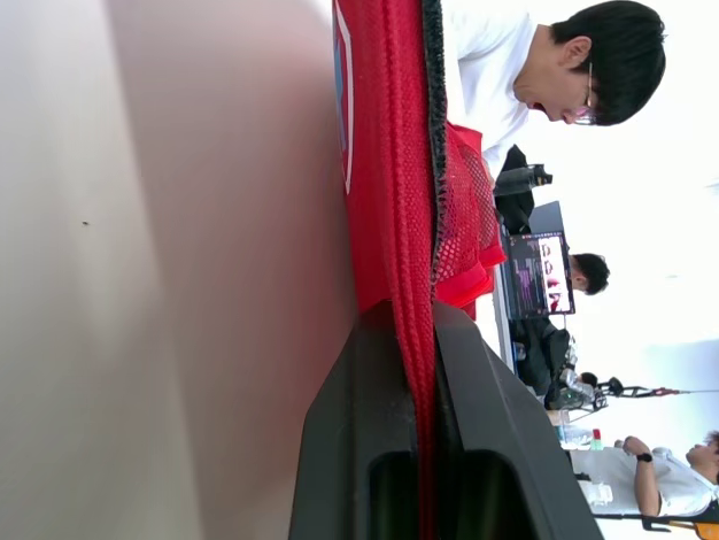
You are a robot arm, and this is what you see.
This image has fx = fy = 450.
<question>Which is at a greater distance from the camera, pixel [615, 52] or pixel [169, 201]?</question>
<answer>Pixel [615, 52].</answer>
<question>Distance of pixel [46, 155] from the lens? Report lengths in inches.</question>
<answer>Approximately 3.0 inches.</answer>
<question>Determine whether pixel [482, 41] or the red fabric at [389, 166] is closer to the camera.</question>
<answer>The red fabric at [389, 166].</answer>
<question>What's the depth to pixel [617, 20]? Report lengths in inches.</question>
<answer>Approximately 32.2 inches.</answer>
